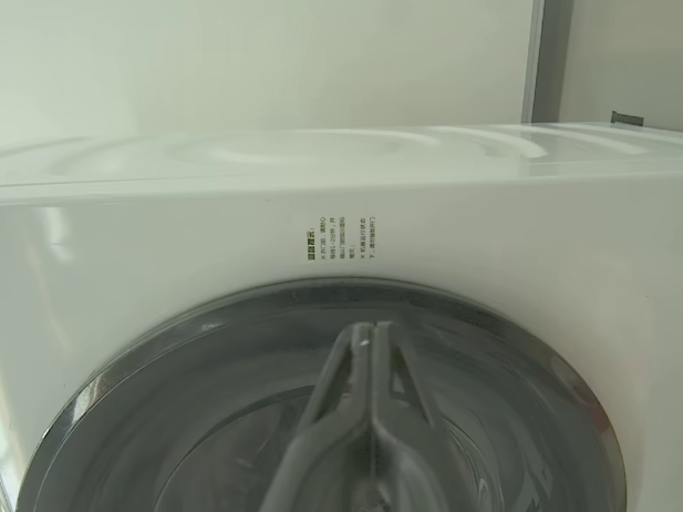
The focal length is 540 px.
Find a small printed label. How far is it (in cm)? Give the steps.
Position in the image: (339, 237)
Edges: (306, 238), (376, 238)
Apparent size = 376 - 306 = 70 px
Real size ≈ 5.1 cm
Depth = focal length · real size / apparent size = 540 · 5.1 / 70 = 39.3 cm
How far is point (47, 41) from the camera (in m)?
0.88
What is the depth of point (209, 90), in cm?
95.8
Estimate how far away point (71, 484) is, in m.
0.41
